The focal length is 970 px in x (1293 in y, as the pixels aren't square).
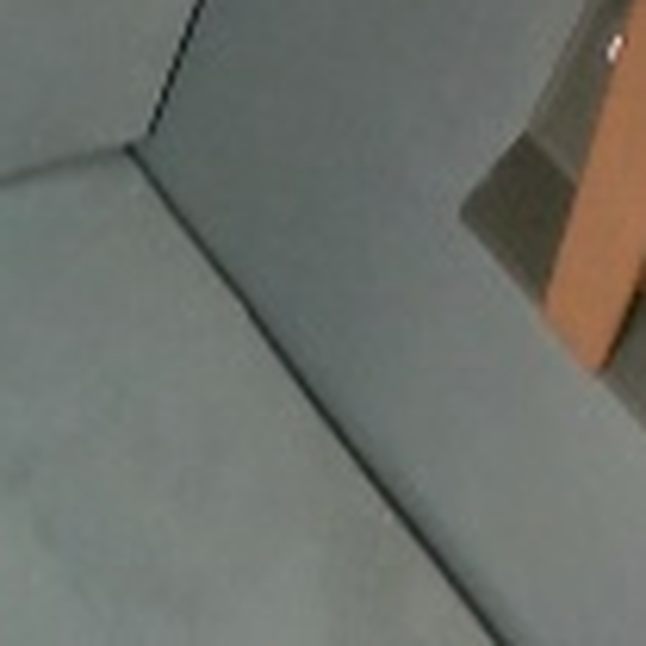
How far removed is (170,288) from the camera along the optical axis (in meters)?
0.505

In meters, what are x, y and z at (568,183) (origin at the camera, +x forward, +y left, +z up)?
(0.380, -0.099, 0.042)

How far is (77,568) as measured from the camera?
471mm

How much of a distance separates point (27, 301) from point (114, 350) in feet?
0.169

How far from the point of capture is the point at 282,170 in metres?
0.478

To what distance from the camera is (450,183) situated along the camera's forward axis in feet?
1.389

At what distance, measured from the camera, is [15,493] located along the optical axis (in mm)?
485

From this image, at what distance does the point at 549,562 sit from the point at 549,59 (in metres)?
0.164

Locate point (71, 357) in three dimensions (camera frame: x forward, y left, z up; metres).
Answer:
(0.502, 0.121, -0.011)

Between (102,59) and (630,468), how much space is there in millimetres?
297

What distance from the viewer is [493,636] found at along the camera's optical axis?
0.447 meters

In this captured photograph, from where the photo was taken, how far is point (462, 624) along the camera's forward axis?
440 millimetres

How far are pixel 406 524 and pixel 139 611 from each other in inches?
4.83

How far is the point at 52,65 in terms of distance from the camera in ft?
1.640

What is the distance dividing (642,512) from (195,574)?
20.1 centimetres

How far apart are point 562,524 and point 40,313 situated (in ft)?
0.883

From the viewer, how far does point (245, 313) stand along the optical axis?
1.632 feet

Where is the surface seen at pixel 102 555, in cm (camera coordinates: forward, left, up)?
(47.1, 9.8, -7.8)
